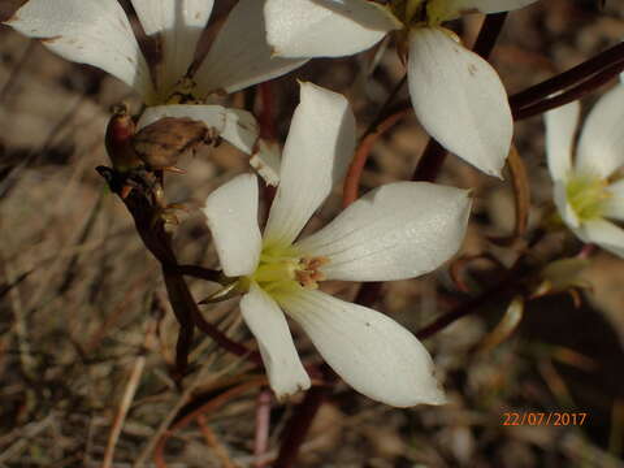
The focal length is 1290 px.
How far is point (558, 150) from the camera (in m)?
0.190
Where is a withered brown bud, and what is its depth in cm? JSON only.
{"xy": [168, 141], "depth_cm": 13.4}
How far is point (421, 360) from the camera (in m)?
0.146
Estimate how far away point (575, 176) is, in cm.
19.6
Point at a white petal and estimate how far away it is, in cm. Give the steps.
Location: (393, 233)
Endpoints: (304, 254), (469, 208)
Size in pixels = √((469 - 304)² + (254 - 208)²) = 171 px
Real size ≈ 2.0 cm
Depth = focal length · real size / size in pixels = 1290 · 2.0 / 171 = 15.1 cm
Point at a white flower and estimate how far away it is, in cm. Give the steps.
Location: (334, 255)
Endpoints: (303, 83), (376, 398)
Size in pixels = √((376 - 303)² + (398 - 83)²) = 323 px
Real size ≈ 3.7 cm
Depth = focal length · real size / size in pixels = 1290 · 3.7 / 323 = 14.8 cm
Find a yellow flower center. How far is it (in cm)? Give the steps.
Location: (285, 271)
Endpoints: (241, 278), (328, 261)
Size in pixels = √((328 - 241)² + (278 - 261)²) = 89 px
Real size ≈ 1.1 cm
Depth = focal length · real size / size in pixels = 1290 · 1.1 / 89 = 15.9 cm
